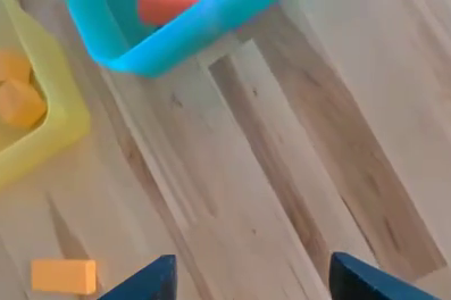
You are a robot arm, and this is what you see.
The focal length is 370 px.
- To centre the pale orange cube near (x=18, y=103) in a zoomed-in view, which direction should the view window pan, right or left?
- left
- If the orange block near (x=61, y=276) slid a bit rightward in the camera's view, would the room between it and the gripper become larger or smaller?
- smaller
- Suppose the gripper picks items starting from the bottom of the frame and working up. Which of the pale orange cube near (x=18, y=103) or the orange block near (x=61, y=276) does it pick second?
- the pale orange cube
